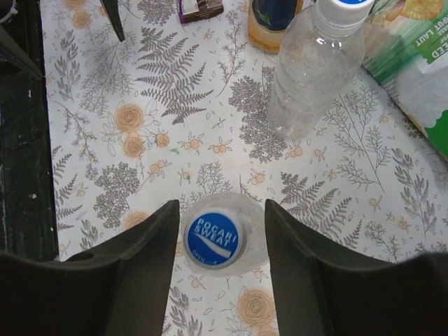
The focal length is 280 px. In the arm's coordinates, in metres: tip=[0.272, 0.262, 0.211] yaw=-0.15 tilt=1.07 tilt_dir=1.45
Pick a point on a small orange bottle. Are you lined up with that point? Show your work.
Small orange bottle: at (273, 21)
Where the gripper would land if lowered vertically: (232, 218)
Gap right in the image ≈ 0.048 m
Gap up in the image ≈ 0.216 m
Image right, in the arm's axes = (cos(yaw), sin(yaw)) = (cos(-0.15), sin(-0.15)) = (0.989, -0.149)
Image up, in the arm's axes = (-sin(yaw), cos(yaw)) = (0.149, 0.989)
Move = gap right * image right + gap up * image up = 0.048 * (0.989, -0.149) + 0.216 * (0.149, 0.989) = (0.080, 0.206) m
New position = tip + move = (0.272, 0.262) + (0.080, 0.206) = (0.352, 0.468) m
Distance to move = sqrt(0.080^2 + 0.206^2) = 0.221 m
Lined up (within 0.02 m)? 0.221 >= 0.02, so no
